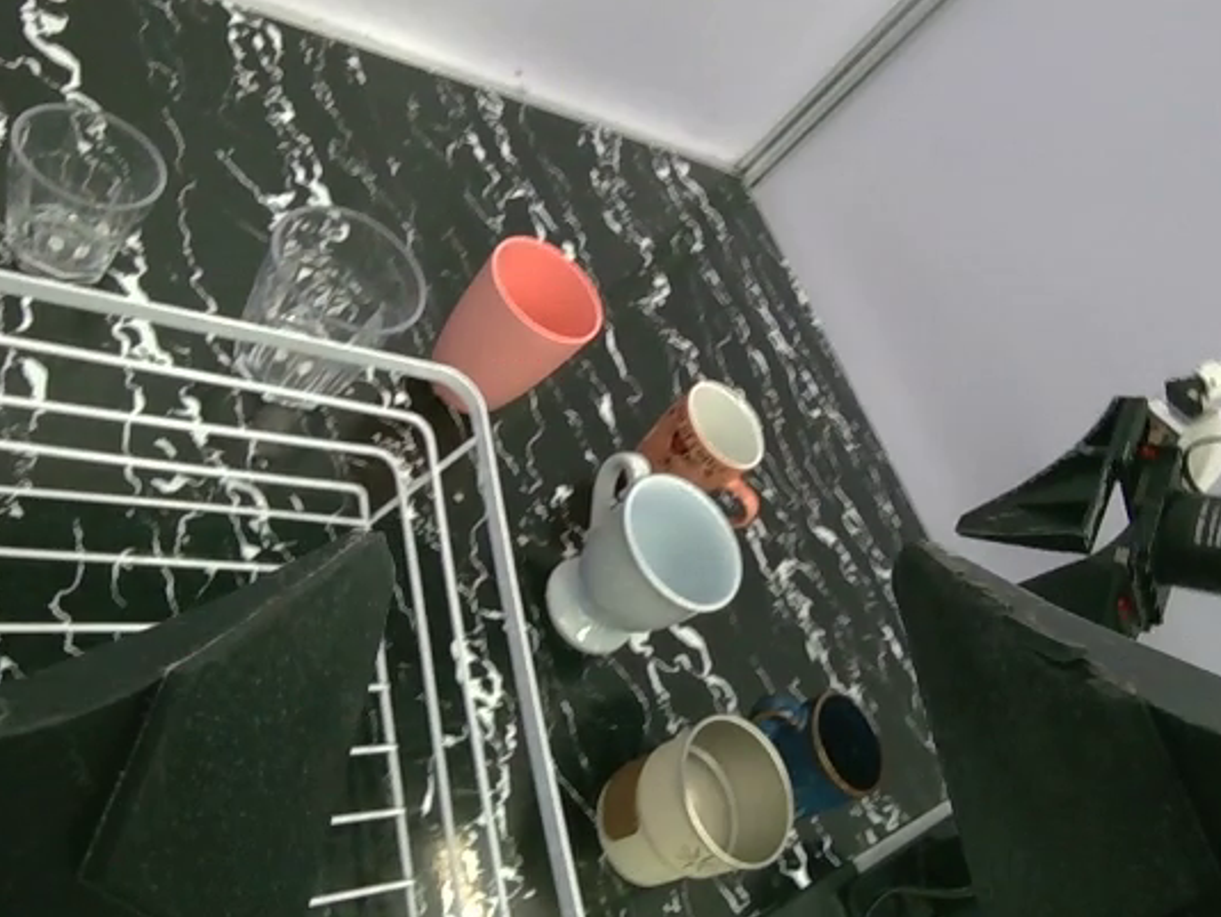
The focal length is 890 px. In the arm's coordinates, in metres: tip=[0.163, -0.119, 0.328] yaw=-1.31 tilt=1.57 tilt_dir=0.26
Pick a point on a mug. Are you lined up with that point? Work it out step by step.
Mug: pixel (643, 568)
Spot straight below the gripper: (133, 911)
Offset right in the image ~ 0.174 m
Offset up in the image ~ 0.178 m
Image right, in the arm's axes = (cos(yaw), sin(yaw)) = (cos(-1.31), sin(-1.31)) = (0.258, -0.966)
Image up, in the arm's axes = (-sin(yaw), cos(yaw)) = (0.966, 0.258)
Move = offset right * image right + offset up * image up = 0.174 * (0.258, -0.966) + 0.178 * (0.966, 0.258) = (0.217, -0.122) m
Goal = tip + move = (0.163, -0.119) + (0.217, -0.122) = (0.380, -0.241) m
Length of the move = sqrt(0.217**2 + (-0.122)**2) = 0.249 m
Lined up (within 0.02 m)? 0.249 >= 0.02, so no
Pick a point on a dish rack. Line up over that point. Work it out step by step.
Dish rack: pixel (140, 479)
Spot straight below the gripper: (133, 911)
Offset right in the image ~ -0.062 m
Offset up in the image ~ 0.181 m
Image right, in the arm's axes = (cos(yaw), sin(yaw)) = (cos(-1.31), sin(-1.31)) = (0.258, -0.966)
Image up, in the arm's axes = (-sin(yaw), cos(yaw)) = (0.966, 0.258)
Move = offset right * image right + offset up * image up = -0.062 * (0.258, -0.966) + 0.181 * (0.966, 0.258) = (0.159, 0.107) m
Goal = tip + move = (0.163, -0.119) + (0.159, 0.107) = (0.322, -0.012) m
Length of the move = sqrt(0.159**2 + 0.107**2) = 0.192 m
Lined up before moving (within 0.02 m)? 0.192 >= 0.02, so no
